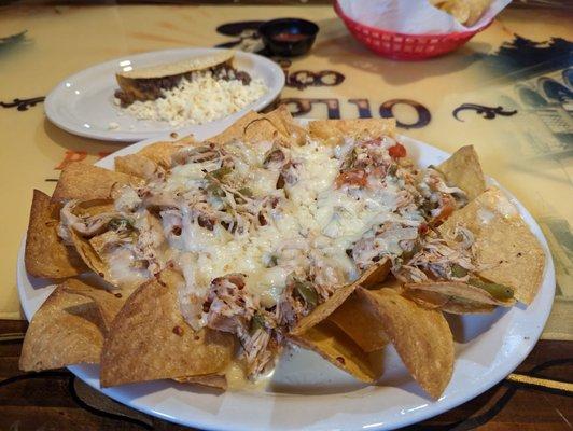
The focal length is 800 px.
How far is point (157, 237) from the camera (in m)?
0.526
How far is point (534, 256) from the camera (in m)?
0.508
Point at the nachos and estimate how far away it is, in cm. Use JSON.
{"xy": [275, 254], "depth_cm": 51.1}
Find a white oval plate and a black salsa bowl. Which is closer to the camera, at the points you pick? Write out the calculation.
White oval plate: pixel (100, 87), depth: about 76.7 cm
Black salsa bowl: pixel (289, 36), depth: about 85.1 cm
Depths: 76.7 < 85.1
Closer: white oval plate
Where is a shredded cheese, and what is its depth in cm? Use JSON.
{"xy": [198, 100], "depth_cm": 72.1}
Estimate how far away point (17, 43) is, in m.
0.860
